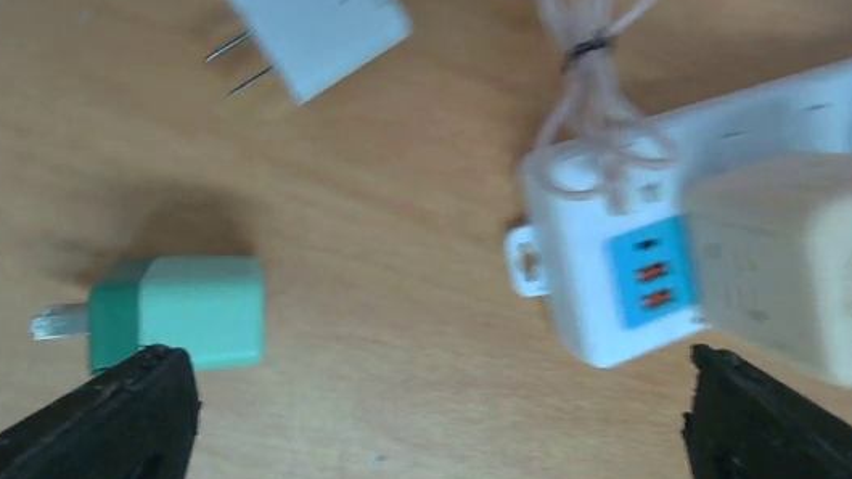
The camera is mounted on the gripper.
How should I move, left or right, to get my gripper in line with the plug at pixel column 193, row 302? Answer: left
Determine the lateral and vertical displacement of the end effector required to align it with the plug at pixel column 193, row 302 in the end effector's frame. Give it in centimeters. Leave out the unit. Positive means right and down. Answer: -6.6, 3.6
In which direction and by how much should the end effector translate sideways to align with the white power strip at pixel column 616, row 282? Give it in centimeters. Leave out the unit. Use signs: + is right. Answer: 6.1
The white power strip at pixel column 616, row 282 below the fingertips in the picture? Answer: No.
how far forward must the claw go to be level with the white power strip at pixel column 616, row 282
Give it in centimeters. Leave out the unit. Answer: 10.7
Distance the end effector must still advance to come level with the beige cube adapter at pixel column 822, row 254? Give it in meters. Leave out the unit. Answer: 0.071
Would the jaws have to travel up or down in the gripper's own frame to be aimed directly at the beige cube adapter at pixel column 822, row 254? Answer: down
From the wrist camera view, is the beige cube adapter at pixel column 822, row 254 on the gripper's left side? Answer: No.
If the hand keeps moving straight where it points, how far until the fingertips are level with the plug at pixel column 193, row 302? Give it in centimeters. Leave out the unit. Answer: 6.3
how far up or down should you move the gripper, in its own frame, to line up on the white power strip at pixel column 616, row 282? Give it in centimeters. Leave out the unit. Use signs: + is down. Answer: 6.0
